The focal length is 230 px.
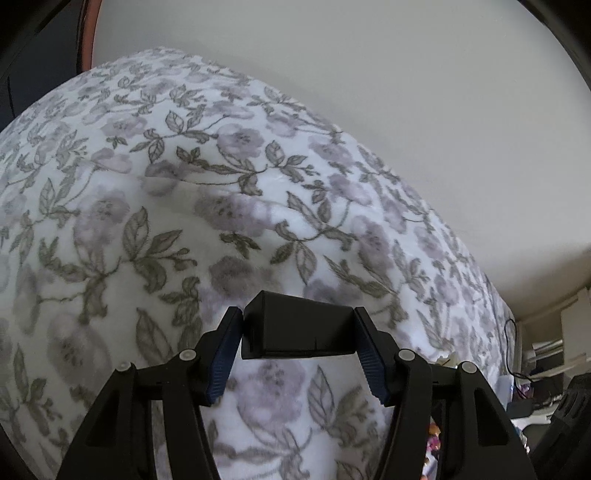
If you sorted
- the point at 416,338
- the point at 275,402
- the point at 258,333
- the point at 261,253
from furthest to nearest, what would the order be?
the point at 416,338
the point at 261,253
the point at 275,402
the point at 258,333

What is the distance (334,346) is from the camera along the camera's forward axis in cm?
9.7

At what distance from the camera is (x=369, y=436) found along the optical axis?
0.517 ft

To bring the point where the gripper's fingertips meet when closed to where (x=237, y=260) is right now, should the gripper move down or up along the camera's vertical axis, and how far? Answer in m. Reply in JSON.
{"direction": "up", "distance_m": 0.029}

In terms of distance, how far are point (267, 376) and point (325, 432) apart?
75 millimetres

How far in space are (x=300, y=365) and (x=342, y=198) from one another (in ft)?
0.648

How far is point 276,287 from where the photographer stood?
0.192 metres

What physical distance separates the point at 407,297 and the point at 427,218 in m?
0.181

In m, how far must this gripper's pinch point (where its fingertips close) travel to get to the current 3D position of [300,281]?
0.073

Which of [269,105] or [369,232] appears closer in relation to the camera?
[369,232]

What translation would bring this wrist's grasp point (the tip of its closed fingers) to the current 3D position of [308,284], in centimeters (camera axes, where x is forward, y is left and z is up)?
(7.4, -1.3, 0.7)

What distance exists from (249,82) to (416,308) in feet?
1.557

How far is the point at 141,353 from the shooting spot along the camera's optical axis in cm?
12.7

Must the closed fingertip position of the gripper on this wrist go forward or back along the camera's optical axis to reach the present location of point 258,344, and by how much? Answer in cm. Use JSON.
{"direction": "back", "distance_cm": 4.4}

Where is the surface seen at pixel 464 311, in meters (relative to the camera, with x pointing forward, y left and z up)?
(0.288, -0.281, -0.095)

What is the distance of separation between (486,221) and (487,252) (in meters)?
0.077

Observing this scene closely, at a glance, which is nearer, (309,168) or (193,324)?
(193,324)

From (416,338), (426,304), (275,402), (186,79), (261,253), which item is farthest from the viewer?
(186,79)

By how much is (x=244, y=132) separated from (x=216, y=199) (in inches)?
5.17

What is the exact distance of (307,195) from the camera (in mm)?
254

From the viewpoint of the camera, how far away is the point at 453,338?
0.252 m

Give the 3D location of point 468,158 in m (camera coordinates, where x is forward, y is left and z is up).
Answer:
(0.288, -0.309, 0.170)

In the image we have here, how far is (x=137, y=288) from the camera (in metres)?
0.145

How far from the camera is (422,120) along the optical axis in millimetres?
293

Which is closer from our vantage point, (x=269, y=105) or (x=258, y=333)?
(x=258, y=333)

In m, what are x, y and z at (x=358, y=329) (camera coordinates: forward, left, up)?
(0.098, -0.030, -0.035)

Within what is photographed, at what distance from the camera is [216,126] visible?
9.95 inches
